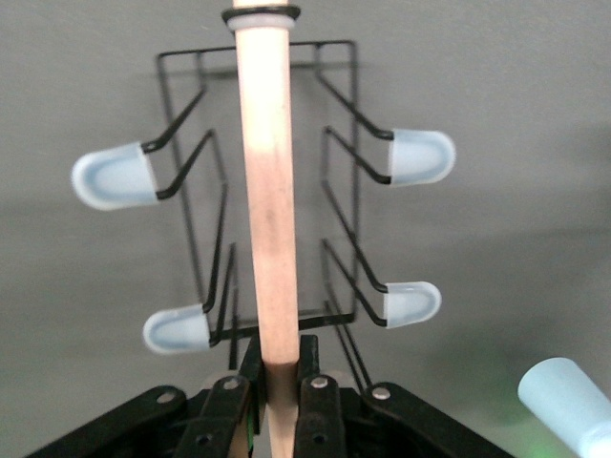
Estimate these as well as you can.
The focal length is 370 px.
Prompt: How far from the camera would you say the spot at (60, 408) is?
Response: I'd say 0.375 meters.

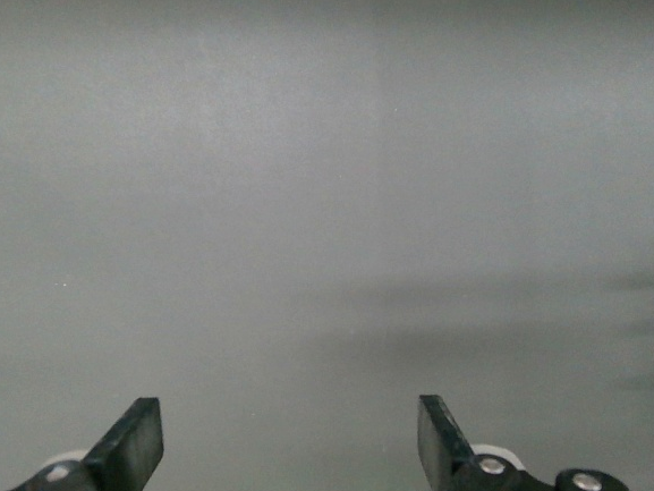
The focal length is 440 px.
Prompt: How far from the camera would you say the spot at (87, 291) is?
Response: I'd say 0.577 meters.

